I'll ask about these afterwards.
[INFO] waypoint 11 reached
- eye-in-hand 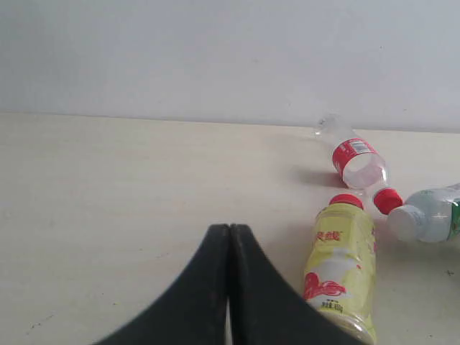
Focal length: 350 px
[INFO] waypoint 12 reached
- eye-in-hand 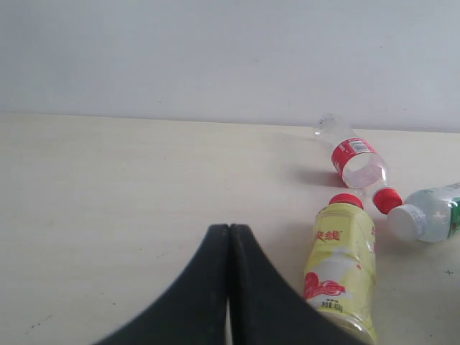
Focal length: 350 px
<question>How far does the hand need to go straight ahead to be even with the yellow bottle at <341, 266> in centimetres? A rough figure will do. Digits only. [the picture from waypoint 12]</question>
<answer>16</answer>
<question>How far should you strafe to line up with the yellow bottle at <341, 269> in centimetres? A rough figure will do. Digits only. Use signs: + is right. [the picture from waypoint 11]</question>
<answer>10</answer>
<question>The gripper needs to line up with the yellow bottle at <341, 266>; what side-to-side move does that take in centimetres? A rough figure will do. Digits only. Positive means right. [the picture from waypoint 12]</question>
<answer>10</answer>
